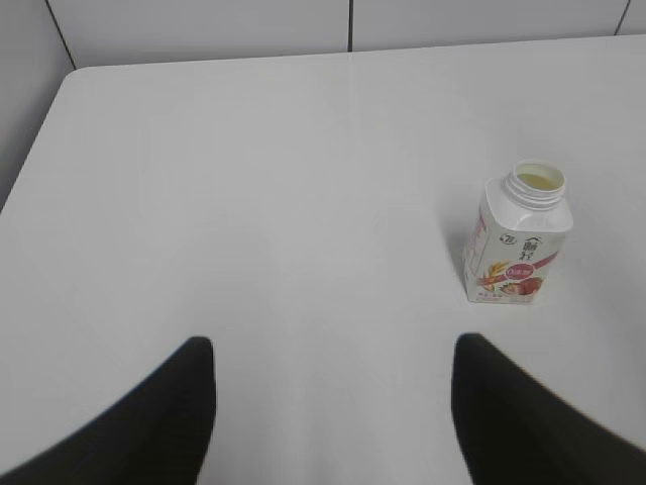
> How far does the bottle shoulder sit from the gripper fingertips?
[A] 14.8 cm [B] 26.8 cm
[B] 26.8 cm
